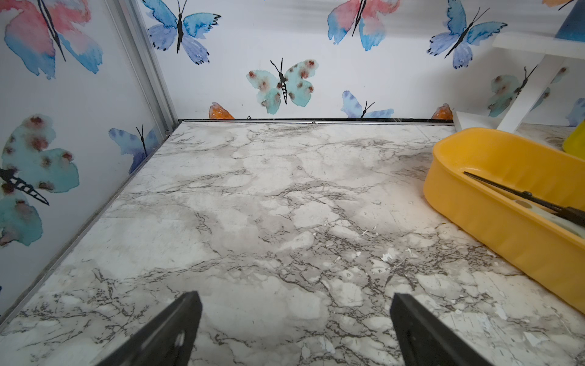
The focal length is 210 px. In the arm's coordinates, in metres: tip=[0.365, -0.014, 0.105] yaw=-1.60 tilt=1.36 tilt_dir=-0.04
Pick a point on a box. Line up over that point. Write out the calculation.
Box: pixel (506, 244)
Where the gripper would land: (293, 364)
Offset right in the picture ~ 0.216 m
Offset up in the picture ~ 0.084 m
Picture right, in the arm's axes = (cos(yaw), sin(yaw)) = (cos(-1.60), sin(-1.60)) = (-0.029, -1.000)
Picture up, in the arm's axes = (-sin(yaw), cos(yaw)) = (1.000, -0.029)
Move = offset right * picture right + offset up * picture up = 0.216 * (-0.029, -1.000) + 0.084 * (1.000, -0.029) = (0.078, -0.218) m
Target = tip + move = (0.365, -0.014) + (0.078, -0.218) = (0.443, -0.232) m
Distance to move = sqrt(0.078**2 + (-0.218)**2) = 0.232 m
Lined up before the move (within 0.02 m)? 0.232 >= 0.02, so no
